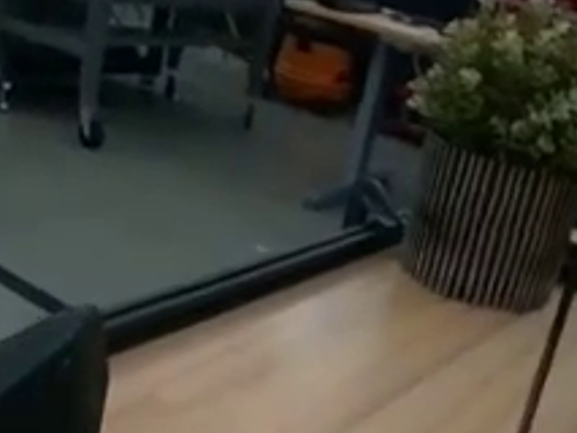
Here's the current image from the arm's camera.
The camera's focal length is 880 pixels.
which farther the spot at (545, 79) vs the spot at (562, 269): spot at (562, 269)
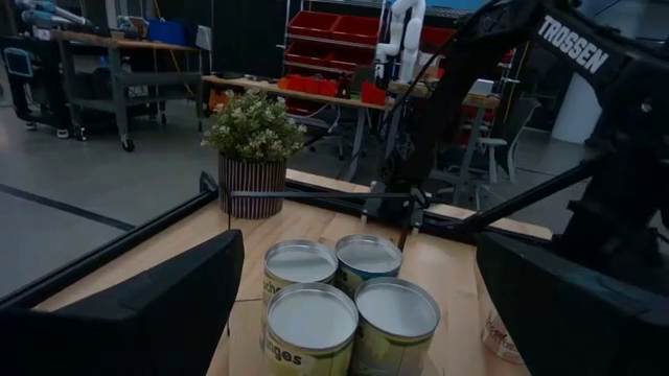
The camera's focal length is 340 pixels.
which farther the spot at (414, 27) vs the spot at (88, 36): spot at (88, 36)
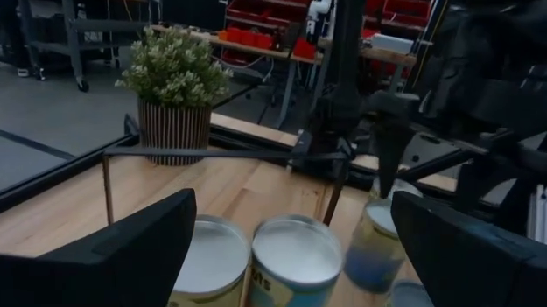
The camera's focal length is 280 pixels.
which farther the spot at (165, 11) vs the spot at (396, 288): spot at (165, 11)
